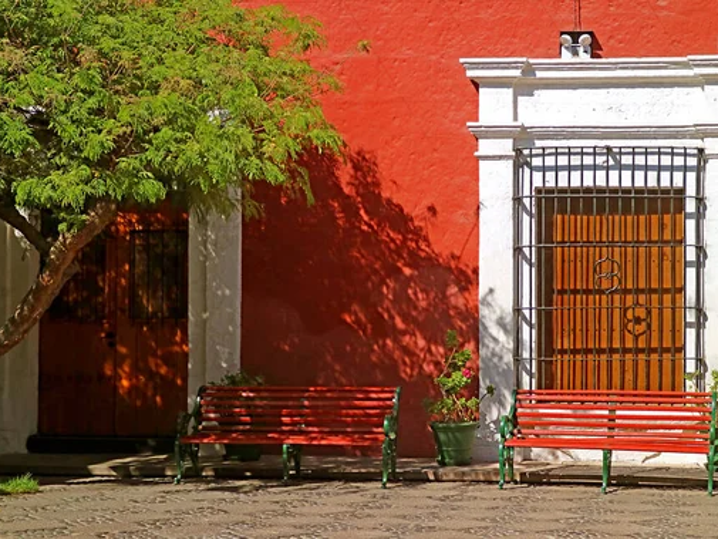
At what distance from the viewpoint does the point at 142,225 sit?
518 inches

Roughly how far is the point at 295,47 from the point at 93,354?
3.74 m

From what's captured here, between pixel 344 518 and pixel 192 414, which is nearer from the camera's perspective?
pixel 344 518

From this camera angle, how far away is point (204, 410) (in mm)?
11693

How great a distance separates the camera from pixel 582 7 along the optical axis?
12.2 metres

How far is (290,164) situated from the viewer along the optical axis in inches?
443

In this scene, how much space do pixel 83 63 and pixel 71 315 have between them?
394 cm

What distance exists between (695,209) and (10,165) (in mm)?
5640

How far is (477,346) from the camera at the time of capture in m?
12.3

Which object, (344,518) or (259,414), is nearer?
(344,518)

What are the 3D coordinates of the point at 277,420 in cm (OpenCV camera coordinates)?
(-65, 120, 1154)

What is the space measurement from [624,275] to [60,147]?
4.91 metres

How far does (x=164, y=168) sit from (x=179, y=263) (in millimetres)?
3290

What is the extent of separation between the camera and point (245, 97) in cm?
1009

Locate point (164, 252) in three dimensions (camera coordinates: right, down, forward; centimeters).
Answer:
(-177, -15, 1313)

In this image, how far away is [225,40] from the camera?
11.2m

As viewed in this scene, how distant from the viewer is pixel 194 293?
12.6 meters

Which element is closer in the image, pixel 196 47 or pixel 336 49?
pixel 196 47

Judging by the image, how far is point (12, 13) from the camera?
9.82 m

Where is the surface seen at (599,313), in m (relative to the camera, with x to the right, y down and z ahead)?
(2.03, 0.37, 12.17)

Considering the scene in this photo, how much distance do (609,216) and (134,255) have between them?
4295 mm
